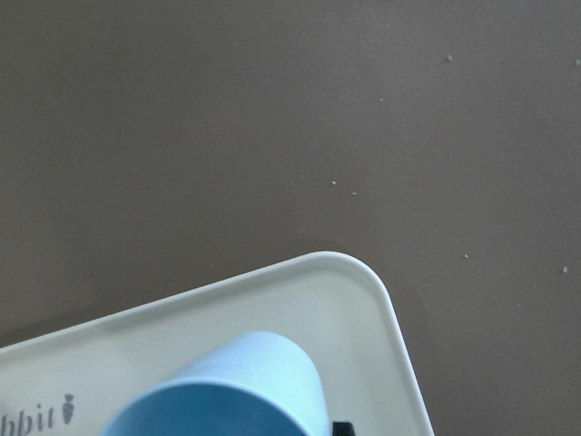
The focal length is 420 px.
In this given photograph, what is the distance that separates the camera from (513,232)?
9.06 inches

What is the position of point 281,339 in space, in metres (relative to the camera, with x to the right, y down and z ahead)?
(-0.005, 0.068, 0.233)

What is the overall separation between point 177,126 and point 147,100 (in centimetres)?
2.5

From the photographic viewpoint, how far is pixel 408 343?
232 millimetres

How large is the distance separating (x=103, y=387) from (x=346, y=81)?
0.226m

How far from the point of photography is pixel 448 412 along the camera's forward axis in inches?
8.97

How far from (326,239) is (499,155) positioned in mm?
107

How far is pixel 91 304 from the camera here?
24.7 centimetres

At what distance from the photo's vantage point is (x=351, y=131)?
24.0 cm

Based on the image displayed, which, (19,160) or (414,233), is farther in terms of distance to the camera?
(19,160)

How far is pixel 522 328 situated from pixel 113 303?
0.230 meters

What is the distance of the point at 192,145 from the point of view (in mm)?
247

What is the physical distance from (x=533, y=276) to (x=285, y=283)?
13.5 cm

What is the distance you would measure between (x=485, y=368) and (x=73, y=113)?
0.917 feet

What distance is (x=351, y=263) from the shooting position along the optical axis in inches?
9.01

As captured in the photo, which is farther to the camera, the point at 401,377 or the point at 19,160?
the point at 19,160

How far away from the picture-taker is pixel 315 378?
22.7 centimetres

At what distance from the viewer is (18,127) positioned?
0.843ft

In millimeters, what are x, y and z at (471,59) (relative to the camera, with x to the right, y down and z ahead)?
(101, -89, 236)

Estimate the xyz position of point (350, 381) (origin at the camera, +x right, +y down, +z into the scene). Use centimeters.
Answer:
(3.3, 9.1, 23.1)
